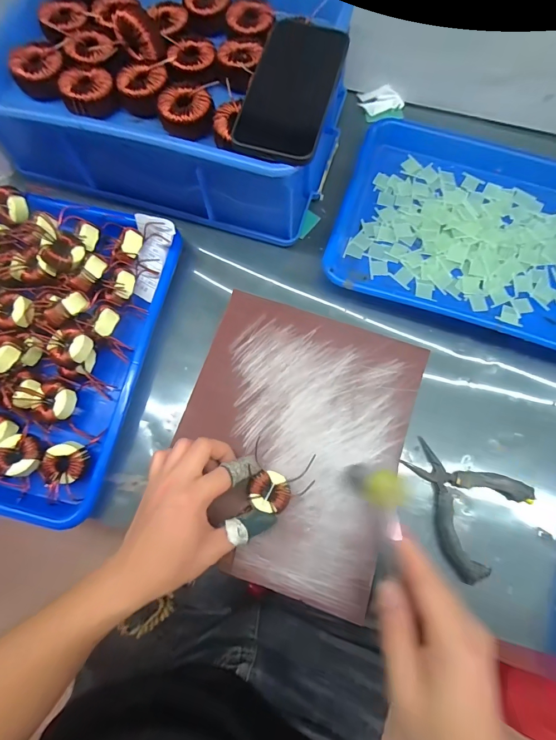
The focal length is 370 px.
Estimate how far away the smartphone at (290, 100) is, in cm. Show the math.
Edge pixels: (313, 23), (267, 160)
True size across the view: about 12.8 cm
Size in pixels = sqrt((313 - 267)^2 + (160 - 23)^2) = 145 px
Depth = focal length * true size / size in pixels = 370 * 12.8 / 145 = 32.7 cm
